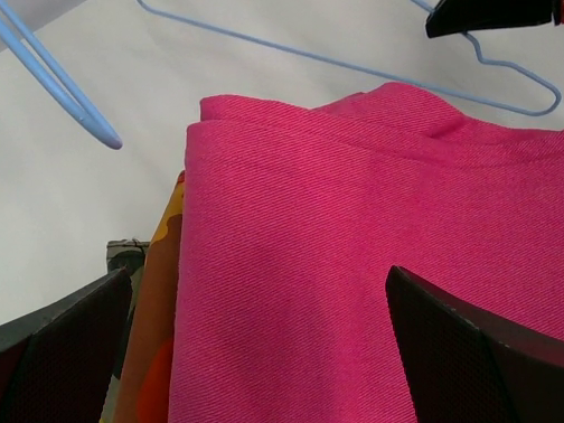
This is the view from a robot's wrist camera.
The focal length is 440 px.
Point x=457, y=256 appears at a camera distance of 0.23 m.
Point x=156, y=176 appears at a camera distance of 0.47 m.
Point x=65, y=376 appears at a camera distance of 0.10 m.
